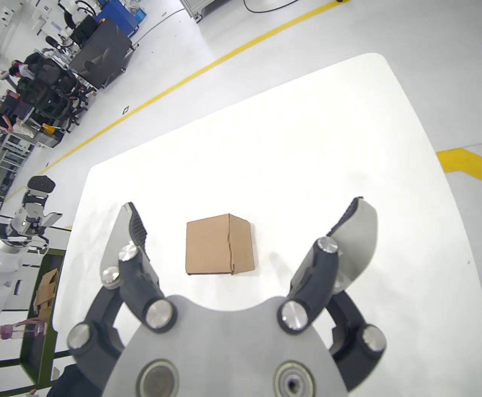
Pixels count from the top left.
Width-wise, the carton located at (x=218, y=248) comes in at 11 cm.
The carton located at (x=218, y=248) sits 26 cm from the camera.
